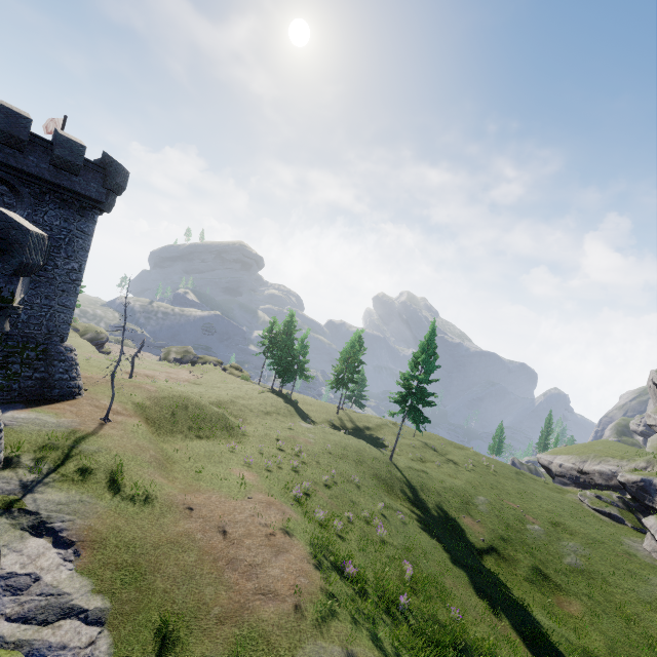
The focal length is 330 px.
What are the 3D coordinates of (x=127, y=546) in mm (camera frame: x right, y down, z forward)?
(-7226, 7855, 11828)

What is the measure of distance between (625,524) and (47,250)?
5601 centimetres

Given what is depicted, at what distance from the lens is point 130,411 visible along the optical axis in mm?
22344

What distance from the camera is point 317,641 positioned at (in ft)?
32.8

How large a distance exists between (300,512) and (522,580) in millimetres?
18901

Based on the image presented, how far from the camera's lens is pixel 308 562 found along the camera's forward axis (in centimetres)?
1338

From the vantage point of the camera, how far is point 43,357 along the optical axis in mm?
20531

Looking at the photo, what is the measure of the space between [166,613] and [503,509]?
3237 centimetres

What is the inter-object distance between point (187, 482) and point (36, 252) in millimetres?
12781

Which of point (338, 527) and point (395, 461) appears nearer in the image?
point (338, 527)

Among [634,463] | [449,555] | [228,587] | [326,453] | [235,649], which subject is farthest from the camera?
[634,463]

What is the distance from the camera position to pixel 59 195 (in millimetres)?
19984

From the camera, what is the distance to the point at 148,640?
9469mm

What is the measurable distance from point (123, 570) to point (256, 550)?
4.56m

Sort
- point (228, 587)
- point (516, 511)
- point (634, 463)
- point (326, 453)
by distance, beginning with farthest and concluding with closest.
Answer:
point (634, 463) → point (516, 511) → point (326, 453) → point (228, 587)

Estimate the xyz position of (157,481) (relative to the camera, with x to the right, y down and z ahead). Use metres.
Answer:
(-8.22, 7.38, 15.80)

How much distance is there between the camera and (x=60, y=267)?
68.1ft

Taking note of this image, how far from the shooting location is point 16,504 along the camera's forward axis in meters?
11.9

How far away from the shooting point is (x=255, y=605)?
1082 cm

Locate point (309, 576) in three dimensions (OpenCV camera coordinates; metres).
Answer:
(-0.72, 9.43, 12.50)

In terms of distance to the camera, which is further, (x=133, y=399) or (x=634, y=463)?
(x=634, y=463)

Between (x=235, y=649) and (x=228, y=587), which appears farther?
(x=228, y=587)

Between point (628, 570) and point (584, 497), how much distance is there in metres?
13.5
